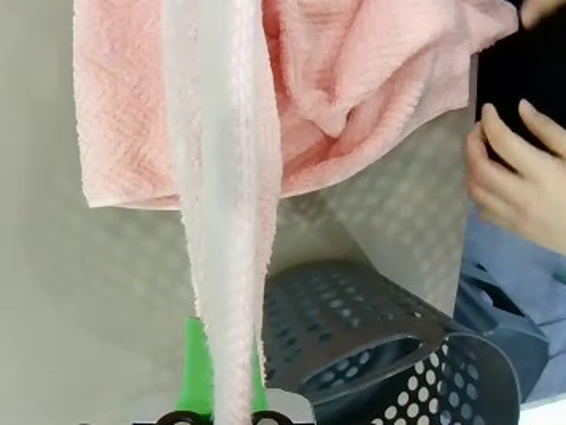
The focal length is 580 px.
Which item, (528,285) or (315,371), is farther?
(528,285)

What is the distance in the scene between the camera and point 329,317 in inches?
15.92

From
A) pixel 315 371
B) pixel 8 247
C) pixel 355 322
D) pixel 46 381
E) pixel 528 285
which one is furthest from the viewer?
pixel 528 285

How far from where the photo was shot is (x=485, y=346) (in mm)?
419

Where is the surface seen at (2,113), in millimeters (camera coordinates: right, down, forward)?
(-239, -86, 448)

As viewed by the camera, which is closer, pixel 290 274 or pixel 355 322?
pixel 355 322

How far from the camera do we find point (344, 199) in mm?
543

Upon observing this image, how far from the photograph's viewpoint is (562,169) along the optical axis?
42.2cm

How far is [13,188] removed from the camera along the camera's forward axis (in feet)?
1.533

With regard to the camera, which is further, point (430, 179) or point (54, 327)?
point (430, 179)

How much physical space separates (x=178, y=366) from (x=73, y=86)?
0.944ft

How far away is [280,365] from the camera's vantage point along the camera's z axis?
1.260ft

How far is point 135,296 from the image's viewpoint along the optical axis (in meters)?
0.521

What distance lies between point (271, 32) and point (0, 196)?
28.0cm

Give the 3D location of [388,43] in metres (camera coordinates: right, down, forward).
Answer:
(0.090, -0.138, 0.459)

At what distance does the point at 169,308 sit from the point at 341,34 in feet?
0.972

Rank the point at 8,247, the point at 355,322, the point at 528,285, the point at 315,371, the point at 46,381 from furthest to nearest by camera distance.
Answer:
the point at 528,285, the point at 46,381, the point at 8,247, the point at 355,322, the point at 315,371

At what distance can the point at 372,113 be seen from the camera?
491 mm

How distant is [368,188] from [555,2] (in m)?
0.250

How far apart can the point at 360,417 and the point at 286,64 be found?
1.227ft

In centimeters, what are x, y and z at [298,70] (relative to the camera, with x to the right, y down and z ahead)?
(1.5, -12.1, 48.2)

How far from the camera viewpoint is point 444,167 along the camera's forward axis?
56.1 cm

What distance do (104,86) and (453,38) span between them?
1.035 feet
